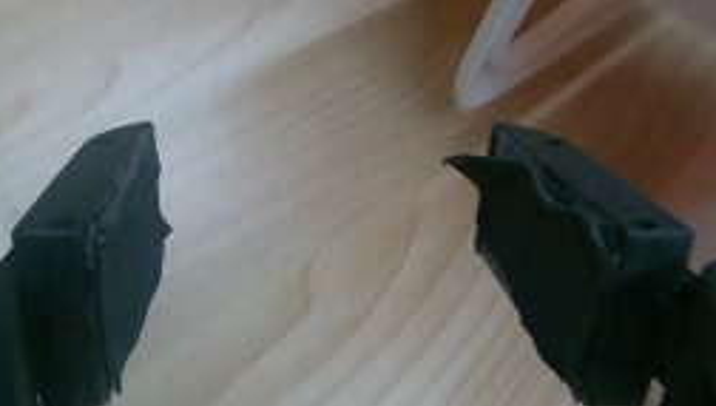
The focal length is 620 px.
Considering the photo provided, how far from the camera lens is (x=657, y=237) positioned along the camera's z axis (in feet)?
0.257

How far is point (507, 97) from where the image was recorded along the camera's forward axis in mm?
275

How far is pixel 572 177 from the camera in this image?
9.1 centimetres

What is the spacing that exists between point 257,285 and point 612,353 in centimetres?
12.5

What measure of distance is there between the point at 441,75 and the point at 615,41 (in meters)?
0.114

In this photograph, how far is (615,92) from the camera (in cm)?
30.6

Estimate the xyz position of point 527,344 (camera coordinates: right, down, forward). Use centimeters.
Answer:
(5.7, 4.9, 22.3)

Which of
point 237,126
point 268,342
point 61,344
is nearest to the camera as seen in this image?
point 61,344

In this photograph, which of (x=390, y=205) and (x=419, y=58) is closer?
(x=390, y=205)

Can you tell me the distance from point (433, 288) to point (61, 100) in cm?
14.0

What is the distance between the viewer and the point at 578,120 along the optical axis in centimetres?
28.7

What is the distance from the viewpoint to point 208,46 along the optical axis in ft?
0.737

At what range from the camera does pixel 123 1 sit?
218 mm

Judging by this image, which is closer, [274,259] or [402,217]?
[274,259]

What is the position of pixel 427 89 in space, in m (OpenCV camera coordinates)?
(0.028, -0.047, 0.259)

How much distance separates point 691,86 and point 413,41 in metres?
0.157

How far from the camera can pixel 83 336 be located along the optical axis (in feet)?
0.244

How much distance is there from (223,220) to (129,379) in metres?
0.057

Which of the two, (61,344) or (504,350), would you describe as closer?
(61,344)

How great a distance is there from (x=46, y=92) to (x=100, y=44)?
0.092ft

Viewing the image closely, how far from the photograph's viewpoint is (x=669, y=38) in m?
0.345

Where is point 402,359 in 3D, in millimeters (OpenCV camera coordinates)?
(13, 49, 201)

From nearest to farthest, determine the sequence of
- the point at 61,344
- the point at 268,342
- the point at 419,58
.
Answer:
1. the point at 61,344
2. the point at 268,342
3. the point at 419,58
